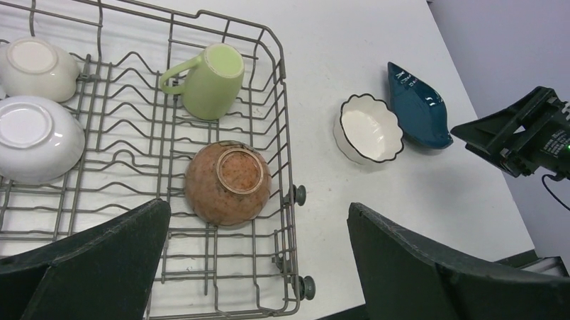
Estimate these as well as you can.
Q1. From the camera's view, which way, left or right, would the light green mug located at (210, 88) need to slide to meet the gripper?
A1. right

Q2. Turning the image 90 degrees counterclockwise, in which half would the plain white bowl located at (30, 137) land, top or bottom?
A2. bottom

Q3. Is it true that the plain white bowl located at (30, 137) is anywhere but the left half of the image?
A3. no

